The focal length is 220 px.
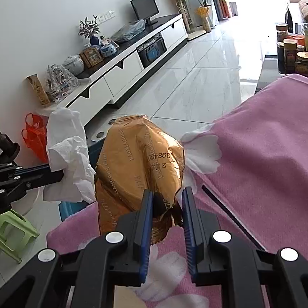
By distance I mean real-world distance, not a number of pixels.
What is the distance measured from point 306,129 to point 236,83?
1.56 metres

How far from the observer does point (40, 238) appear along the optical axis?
47.82 inches

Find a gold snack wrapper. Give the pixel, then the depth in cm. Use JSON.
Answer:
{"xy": [138, 162], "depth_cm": 14.5}

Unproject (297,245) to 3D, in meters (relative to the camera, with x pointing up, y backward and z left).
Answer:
(-0.077, -0.142, -0.116)

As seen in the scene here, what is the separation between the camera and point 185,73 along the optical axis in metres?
1.99

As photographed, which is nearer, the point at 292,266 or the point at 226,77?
the point at 292,266

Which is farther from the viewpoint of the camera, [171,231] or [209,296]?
[171,231]

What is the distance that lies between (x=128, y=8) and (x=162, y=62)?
2.564 ft

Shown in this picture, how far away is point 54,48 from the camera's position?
1.58m

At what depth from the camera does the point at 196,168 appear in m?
0.23

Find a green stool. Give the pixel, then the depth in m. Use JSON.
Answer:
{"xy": [13, 231], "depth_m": 1.214}

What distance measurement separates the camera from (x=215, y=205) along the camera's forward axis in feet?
0.64

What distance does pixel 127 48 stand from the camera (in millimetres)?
1813

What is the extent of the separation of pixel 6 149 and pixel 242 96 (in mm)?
1707

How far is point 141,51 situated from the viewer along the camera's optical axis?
76.11 inches

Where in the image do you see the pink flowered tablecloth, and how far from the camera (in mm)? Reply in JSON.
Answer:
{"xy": [307, 162], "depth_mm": 178}

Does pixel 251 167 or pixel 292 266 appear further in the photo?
pixel 251 167

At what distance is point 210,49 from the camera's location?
2225 millimetres

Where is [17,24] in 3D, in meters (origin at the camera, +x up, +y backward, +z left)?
(0.986, -1.261, 1.098)

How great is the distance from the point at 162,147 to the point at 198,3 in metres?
3.24
